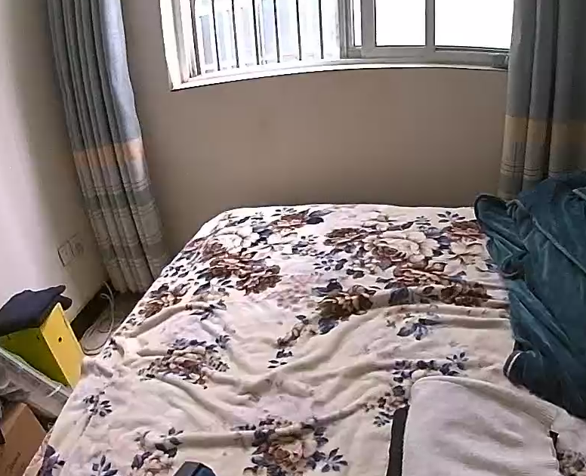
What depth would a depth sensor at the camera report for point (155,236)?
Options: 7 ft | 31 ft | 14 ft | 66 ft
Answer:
7 ft
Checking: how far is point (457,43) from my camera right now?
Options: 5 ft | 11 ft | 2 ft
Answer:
5 ft
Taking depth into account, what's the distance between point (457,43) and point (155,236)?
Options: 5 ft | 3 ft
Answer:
5 ft
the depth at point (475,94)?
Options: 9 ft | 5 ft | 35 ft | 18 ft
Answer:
5 ft
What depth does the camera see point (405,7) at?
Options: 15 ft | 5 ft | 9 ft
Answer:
5 ft
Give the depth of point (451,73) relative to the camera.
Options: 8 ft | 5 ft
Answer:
5 ft
